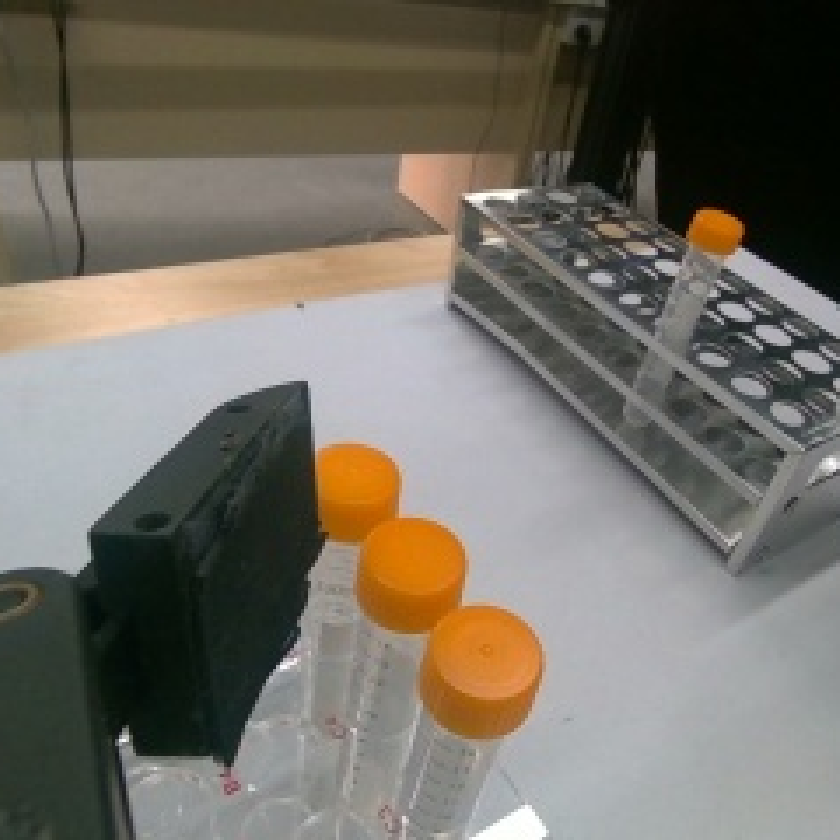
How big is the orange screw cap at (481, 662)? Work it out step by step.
True size ≈ 2.2 cm
Endpoints: (481, 607), (481, 736)
Size in pixels = 736 - 607 = 129 px
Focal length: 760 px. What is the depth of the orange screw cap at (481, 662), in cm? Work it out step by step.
Depth = focal length · true size / size in pixels = 760 · 2.2 / 129 = 13.0 cm
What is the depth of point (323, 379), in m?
0.39
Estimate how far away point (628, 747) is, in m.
0.26
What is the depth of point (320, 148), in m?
1.64
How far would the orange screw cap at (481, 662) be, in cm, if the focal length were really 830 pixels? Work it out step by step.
Depth = focal length · true size / size in pixels = 830 · 2.2 / 129 = 14.2 cm
